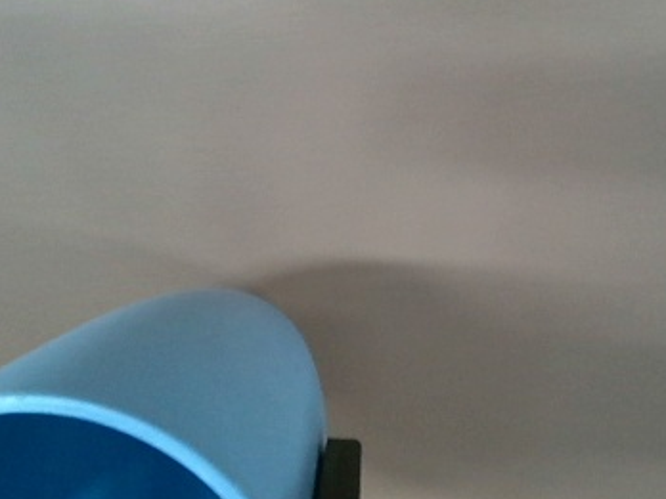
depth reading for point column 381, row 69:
199mm
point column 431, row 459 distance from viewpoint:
234mm
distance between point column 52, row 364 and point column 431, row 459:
140mm
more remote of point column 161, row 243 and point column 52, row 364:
point column 161, row 243
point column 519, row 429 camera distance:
225mm
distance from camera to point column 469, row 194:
205mm
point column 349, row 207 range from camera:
213mm
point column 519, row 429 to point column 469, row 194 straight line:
75mm
